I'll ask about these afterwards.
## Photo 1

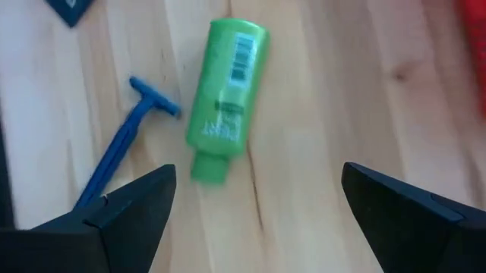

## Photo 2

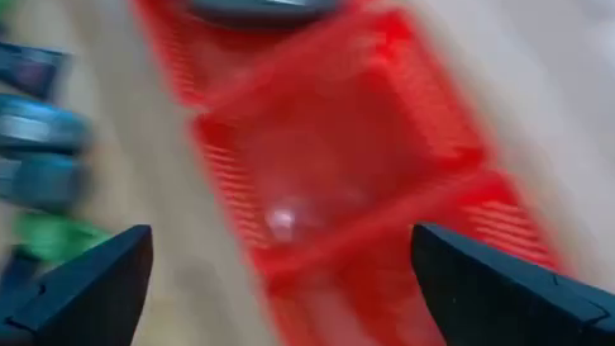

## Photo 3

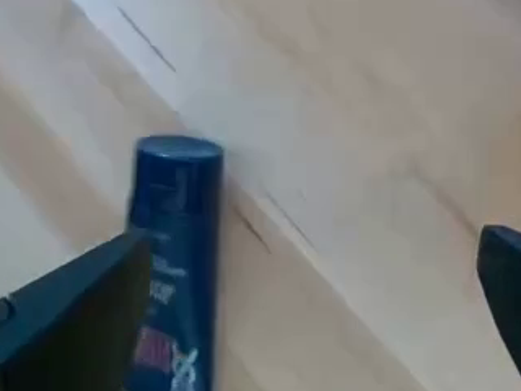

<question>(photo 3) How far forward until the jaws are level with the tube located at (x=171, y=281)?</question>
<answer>2.1 inches</answer>
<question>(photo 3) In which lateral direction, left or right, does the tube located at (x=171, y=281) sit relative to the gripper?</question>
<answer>left</answer>
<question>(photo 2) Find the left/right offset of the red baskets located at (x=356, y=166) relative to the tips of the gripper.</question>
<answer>2.5 inches right</answer>
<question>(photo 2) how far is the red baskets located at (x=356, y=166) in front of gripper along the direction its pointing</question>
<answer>7.1 inches</answer>
